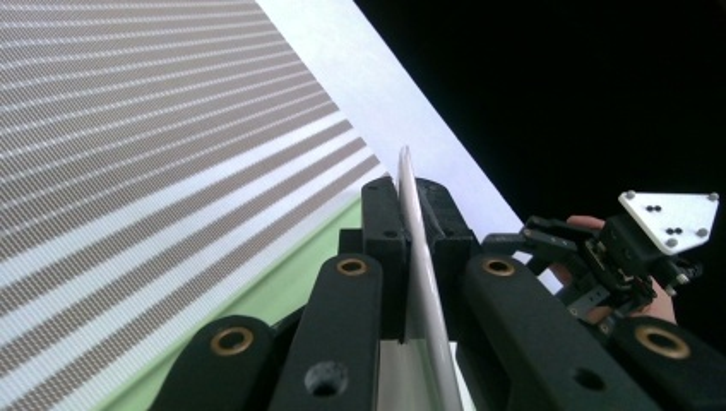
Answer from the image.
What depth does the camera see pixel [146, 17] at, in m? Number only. 0.287
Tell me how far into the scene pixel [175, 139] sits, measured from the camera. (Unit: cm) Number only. 25.6
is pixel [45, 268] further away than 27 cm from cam no
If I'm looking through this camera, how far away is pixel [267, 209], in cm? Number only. 27.7
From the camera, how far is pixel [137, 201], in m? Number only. 0.223
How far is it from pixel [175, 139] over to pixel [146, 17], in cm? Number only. 11.2
